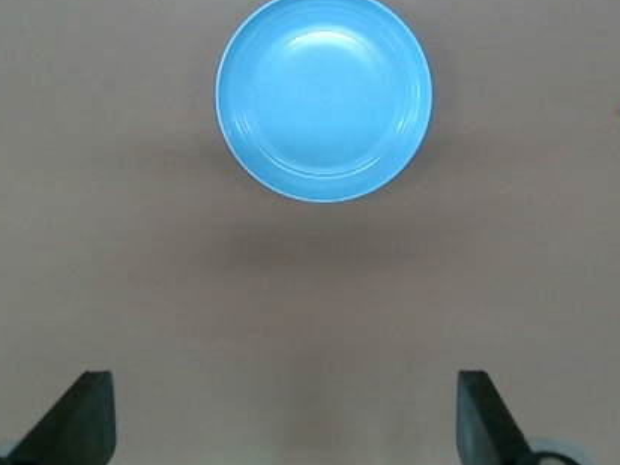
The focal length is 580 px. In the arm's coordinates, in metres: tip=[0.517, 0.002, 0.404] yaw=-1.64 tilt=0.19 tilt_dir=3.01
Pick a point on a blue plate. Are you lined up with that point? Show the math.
Blue plate: pixel (323, 95)
Where the gripper would land: (317, 112)
Offset right in the image ≈ 0.006 m
Offset up in the image ≈ 0.016 m
Image right, in the arm's axes = (cos(yaw), sin(yaw)) = (cos(-1.64), sin(-1.64)) = (-0.069, -0.998)
Image up, in the arm's axes = (-sin(yaw), cos(yaw)) = (0.998, -0.069)
Move = offset right × image right + offset up × image up = 0.006 × (-0.069, -0.998) + 0.016 × (0.998, -0.069) = (0.016, -0.007) m
Goal = tip + move = (0.517, 0.002) + (0.016, -0.007) = (0.533, -0.005) m
Distance to move = √(0.016² + (-0.007)²) = 0.017 m
Lined up (within 0.02 m)? 0.017 < 0.02, so yes
